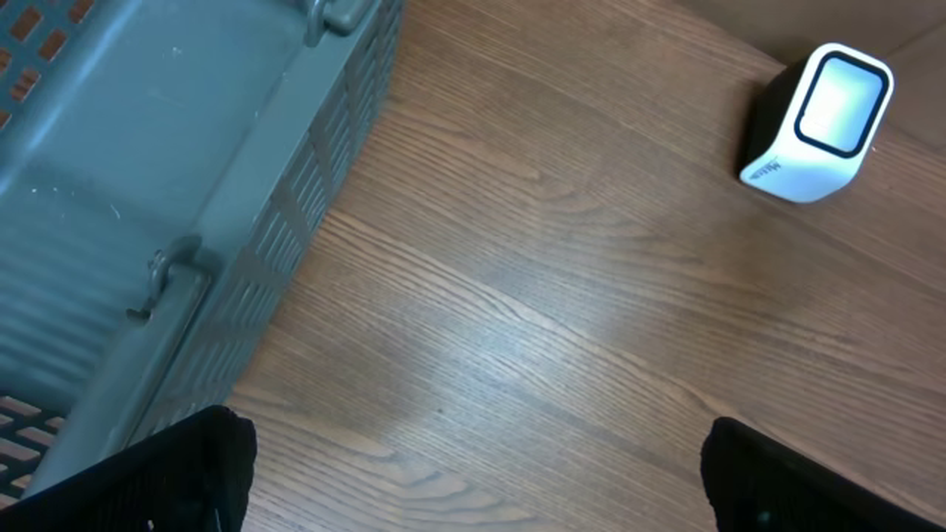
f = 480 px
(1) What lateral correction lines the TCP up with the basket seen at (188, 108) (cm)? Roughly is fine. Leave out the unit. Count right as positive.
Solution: -24
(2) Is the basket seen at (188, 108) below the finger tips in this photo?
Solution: no
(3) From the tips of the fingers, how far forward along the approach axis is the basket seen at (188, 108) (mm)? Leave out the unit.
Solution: 350
